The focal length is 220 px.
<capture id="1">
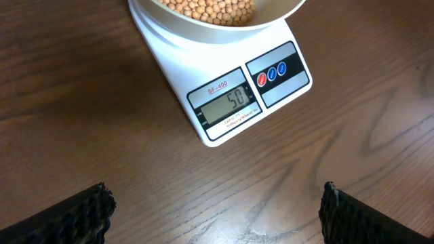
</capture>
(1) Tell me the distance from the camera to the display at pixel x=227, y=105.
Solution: About 22.9 centimetres.
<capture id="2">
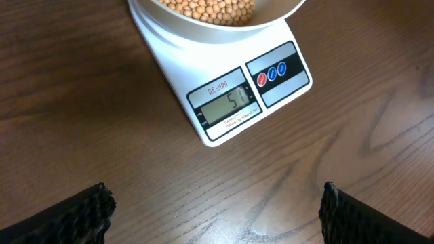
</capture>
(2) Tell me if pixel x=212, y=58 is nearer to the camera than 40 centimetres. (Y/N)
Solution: Y.
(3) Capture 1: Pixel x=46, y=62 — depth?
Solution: About 20.8 centimetres.
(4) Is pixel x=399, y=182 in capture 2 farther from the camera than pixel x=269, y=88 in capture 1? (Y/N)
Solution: Y.
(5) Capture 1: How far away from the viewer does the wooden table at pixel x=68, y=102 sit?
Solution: About 20.9 centimetres.
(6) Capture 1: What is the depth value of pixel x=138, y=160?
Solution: About 21.8 centimetres.
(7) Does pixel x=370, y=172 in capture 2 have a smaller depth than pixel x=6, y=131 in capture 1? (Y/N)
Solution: N.
